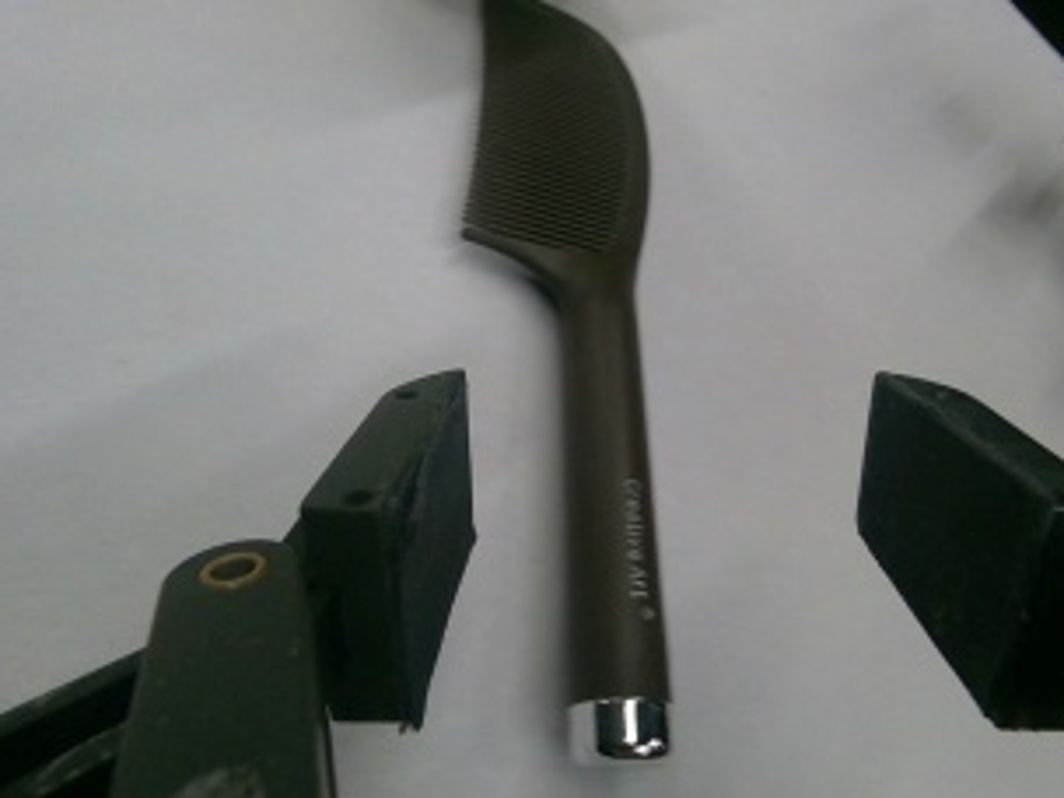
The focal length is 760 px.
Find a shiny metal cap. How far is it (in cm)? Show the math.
Position in the image: (621, 726)
Endpoints: (572, 731), (666, 731)
Size in the image = 666 − 572 = 94 px
Physical size ≈ 1.7 cm
Distance = focal length × physical size / size in the image = 760 × 1.7 / 94 = 13.7 cm
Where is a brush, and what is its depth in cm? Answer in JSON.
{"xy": [558, 190], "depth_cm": 19.7}
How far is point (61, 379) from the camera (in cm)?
12.9
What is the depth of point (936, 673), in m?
0.203
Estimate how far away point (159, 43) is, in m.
0.167
